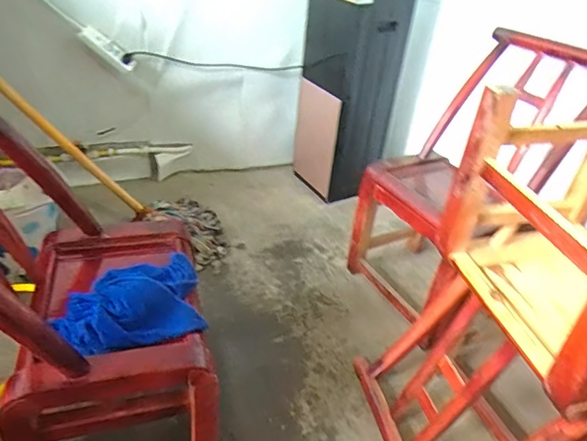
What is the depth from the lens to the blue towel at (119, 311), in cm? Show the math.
Opposite edges: (49, 324), (197, 285)
Real size across the view ≈ 25.3 cm
Apparent size = √((197 - 49)² + (324 - 285)²) = 153 px
Focal length ≈ 460 px
Depth = focal length · real size / apparent size = 460 · 25.3 / 153 = 76.1 cm
